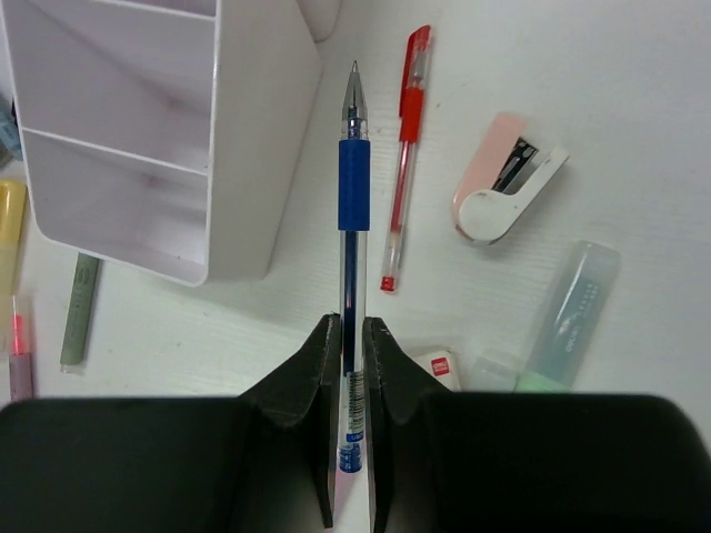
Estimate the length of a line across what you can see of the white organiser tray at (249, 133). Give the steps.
Physical size ≈ 13.0 cm
Opposite edges: (22, 143), (301, 143)
Apparent size = 301 − 22 = 279 px
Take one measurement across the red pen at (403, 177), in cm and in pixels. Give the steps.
Physical size ≈ 14.8 cm
Opposite edges: (391, 293), (420, 28)
Apparent size = √((420 − 391)² + (293 − 28)²) = 267 px
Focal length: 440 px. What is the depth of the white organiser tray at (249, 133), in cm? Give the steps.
Depth = focal length × physical size ÷ apparent size = 440 × 13.0 ÷ 279 = 20.5 cm
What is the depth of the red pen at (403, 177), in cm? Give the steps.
Depth = focal length × physical size ÷ apparent size = 440 × 14.8 ÷ 267 = 24.4 cm
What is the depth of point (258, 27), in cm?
17.1
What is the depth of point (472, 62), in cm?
24.3
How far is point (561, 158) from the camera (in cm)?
21.1
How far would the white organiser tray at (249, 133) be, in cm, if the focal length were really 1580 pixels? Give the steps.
Depth = focal length × physical size ÷ apparent size = 1580 × 13.0 ÷ 279 = 73.6 cm
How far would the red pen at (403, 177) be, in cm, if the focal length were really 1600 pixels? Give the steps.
Depth = focal length × physical size ÷ apparent size = 1600 × 14.8 ÷ 267 = 88.7 cm
